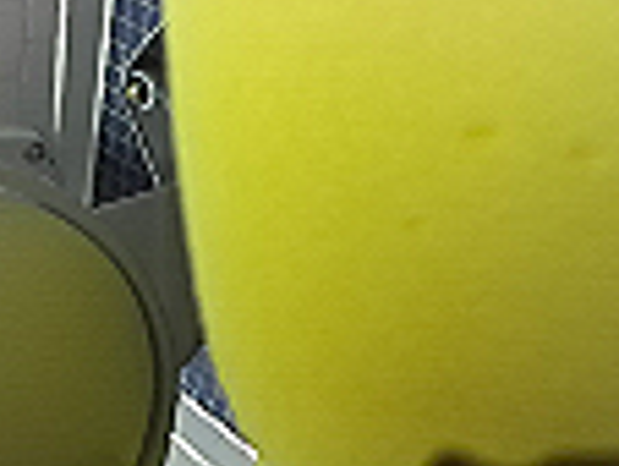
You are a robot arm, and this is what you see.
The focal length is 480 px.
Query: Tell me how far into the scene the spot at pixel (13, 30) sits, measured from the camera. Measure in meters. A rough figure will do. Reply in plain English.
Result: The spot at pixel (13, 30) lies at roughly 0.87 meters from the camera.
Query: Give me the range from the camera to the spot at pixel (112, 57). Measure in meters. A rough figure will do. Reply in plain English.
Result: Along the camera's viewing axis, the spot at pixel (112, 57) is 1.09 meters out.
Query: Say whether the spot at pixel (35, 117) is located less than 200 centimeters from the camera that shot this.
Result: yes
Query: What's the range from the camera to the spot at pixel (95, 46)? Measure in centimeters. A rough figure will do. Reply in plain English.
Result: From where the picture was taken, the spot at pixel (95, 46) is about 106 centimeters away.
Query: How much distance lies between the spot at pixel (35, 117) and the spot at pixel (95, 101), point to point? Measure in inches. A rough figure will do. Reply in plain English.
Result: The actual distance between the spot at pixel (35, 117) and the spot at pixel (95, 101) is close to 6 inches.
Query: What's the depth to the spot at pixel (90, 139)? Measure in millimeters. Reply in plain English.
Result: The range from the camera to the spot at pixel (90, 139) is 1161 millimeters.
